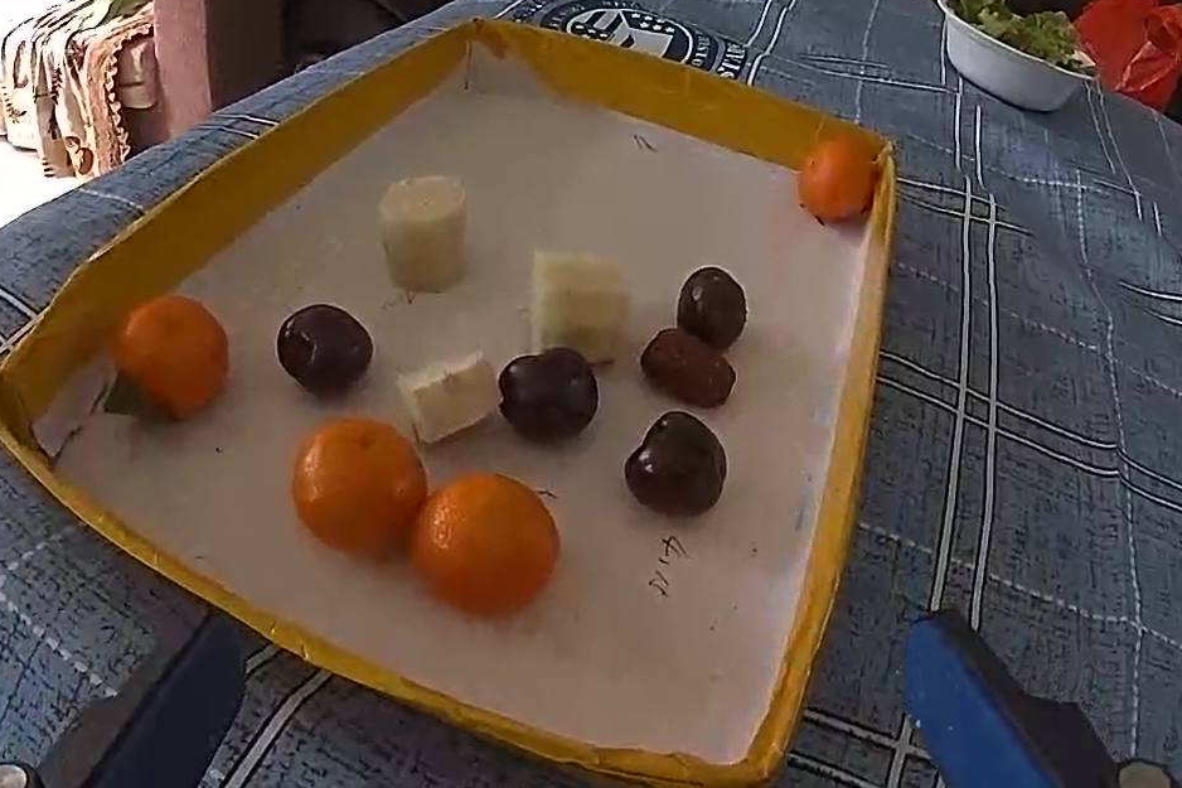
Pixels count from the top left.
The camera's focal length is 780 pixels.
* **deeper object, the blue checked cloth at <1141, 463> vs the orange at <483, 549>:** the blue checked cloth
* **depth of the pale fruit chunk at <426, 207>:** 26 cm
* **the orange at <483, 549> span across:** 3 cm
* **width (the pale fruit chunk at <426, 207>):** 3 cm
